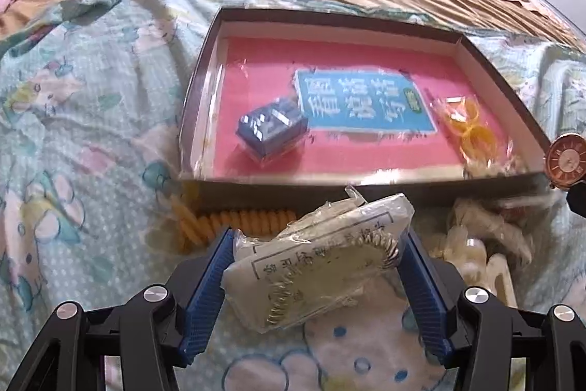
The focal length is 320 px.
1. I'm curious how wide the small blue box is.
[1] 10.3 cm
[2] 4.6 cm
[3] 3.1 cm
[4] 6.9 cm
2
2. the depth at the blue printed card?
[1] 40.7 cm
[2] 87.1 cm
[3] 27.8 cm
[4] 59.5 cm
3
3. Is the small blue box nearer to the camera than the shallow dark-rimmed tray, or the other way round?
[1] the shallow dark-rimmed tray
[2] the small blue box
2
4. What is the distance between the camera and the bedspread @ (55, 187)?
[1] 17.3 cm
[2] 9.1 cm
1
